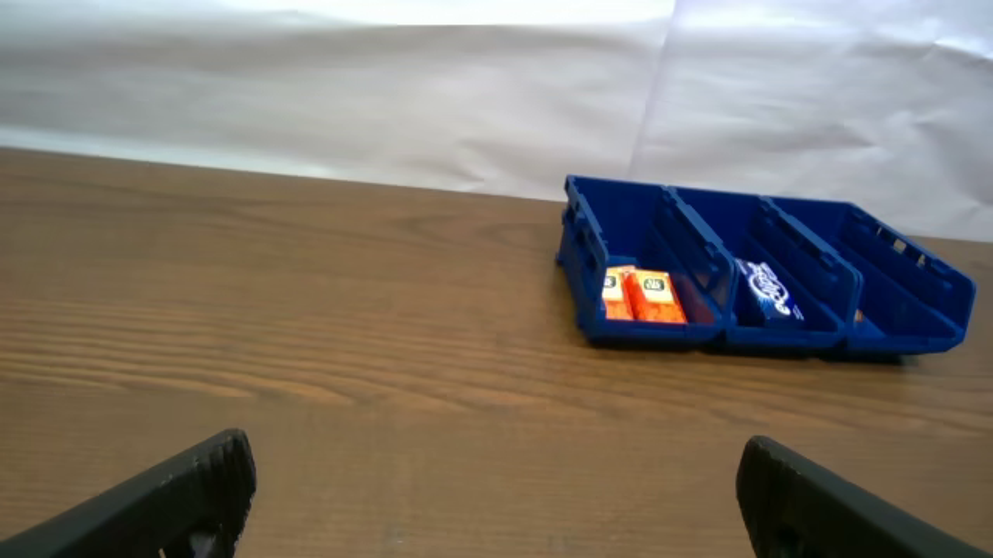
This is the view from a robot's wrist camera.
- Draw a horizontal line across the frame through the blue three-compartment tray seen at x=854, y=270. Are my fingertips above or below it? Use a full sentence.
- In the frame, the fingertips are below the blue three-compartment tray seen at x=854, y=270.
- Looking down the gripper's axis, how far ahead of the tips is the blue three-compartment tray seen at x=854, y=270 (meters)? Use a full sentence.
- Moving straight along its axis, the tool tip reaches the level of the blue three-compartment tray seen at x=854, y=270 after 0.285 m.
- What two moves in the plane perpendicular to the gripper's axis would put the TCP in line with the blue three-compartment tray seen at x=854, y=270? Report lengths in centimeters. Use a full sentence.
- In the tool frame, pointing the fingers straight at the blue three-compartment tray seen at x=854, y=270 calls for a shift of 25.9 cm right and 8.7 cm down.
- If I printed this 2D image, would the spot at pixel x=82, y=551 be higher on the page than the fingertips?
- No.
